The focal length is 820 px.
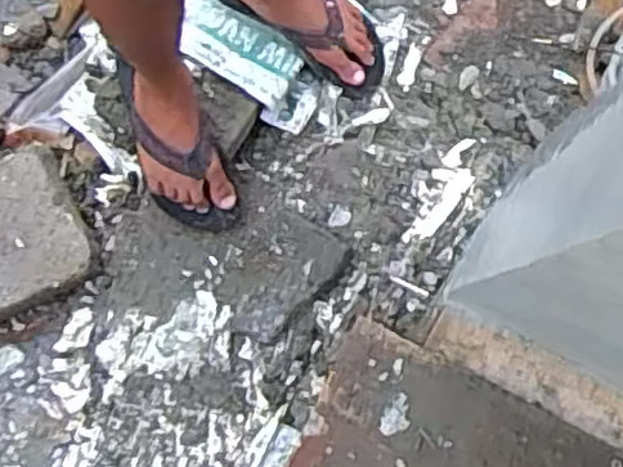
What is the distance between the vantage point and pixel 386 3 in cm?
126.4

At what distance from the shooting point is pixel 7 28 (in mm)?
1224

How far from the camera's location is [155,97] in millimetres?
1083

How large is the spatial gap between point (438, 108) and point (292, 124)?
0.745 feet

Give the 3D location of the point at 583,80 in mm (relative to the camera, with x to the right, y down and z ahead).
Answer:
(424, -239, 1236)

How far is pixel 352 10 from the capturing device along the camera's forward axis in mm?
1184

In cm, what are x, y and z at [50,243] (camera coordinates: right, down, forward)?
(-35.2, 0.9, 114.3)

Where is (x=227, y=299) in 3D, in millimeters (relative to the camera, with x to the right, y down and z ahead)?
(-112, 84, 1140)

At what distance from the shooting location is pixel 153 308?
115.2 centimetres

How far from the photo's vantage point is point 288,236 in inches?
44.98

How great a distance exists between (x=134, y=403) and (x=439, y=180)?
20.56 inches

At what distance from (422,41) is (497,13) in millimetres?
131

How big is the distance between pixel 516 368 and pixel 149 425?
495 millimetres

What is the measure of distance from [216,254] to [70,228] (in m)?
0.20

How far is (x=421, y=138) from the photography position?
1.20m

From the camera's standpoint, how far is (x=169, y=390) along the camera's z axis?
3.778 feet

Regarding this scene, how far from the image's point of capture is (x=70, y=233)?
1148 millimetres

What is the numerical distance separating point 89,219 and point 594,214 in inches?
31.51
